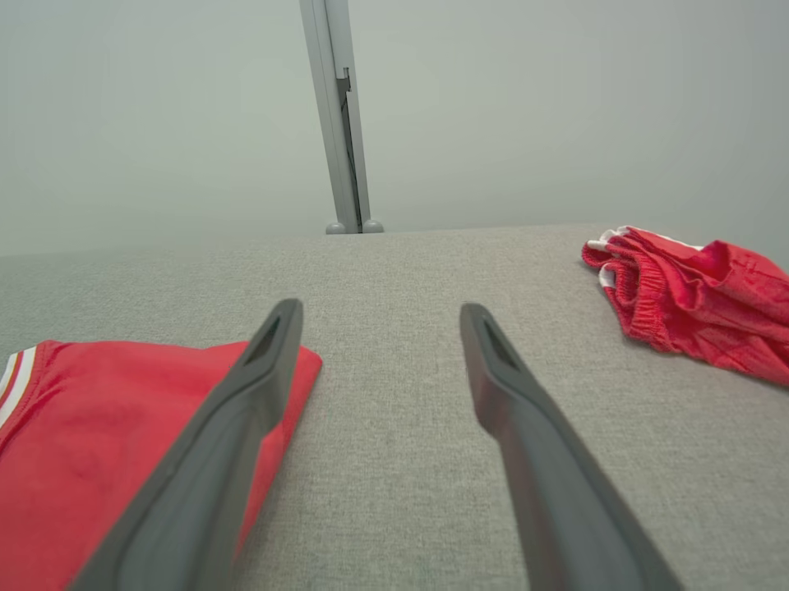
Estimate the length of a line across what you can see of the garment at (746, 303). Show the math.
Physical size ≈ 7.5 cm
Opposite edges: (727, 368), (761, 255)
Size in pixels = √((761 - 727)² + (368 - 255)²) = 118 px
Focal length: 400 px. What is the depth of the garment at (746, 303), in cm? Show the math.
Depth = focal length × physical size / size in pixels = 400 × 7.5 / 118 = 25.4 cm
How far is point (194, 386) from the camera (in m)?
0.245
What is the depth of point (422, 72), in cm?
61.5
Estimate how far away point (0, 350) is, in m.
0.334
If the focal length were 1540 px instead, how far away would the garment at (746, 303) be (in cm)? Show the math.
Depth = focal length × physical size / size in pixels = 1540 × 7.5 / 118 = 97.9 cm
